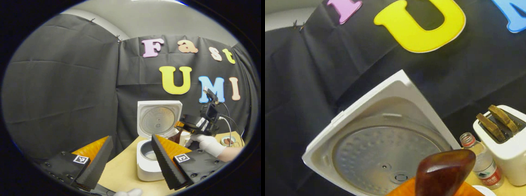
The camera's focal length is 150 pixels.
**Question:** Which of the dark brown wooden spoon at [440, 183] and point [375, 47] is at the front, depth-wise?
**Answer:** The dark brown wooden spoon at [440, 183].

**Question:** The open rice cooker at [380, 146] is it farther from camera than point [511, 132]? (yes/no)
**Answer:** No.

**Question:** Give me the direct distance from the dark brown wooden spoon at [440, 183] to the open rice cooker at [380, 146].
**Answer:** 136 millimeters.

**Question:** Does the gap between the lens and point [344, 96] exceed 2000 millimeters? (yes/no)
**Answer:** No.

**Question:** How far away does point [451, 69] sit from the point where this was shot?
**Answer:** 512 millimeters.

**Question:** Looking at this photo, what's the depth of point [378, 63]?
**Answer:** 631 millimeters.

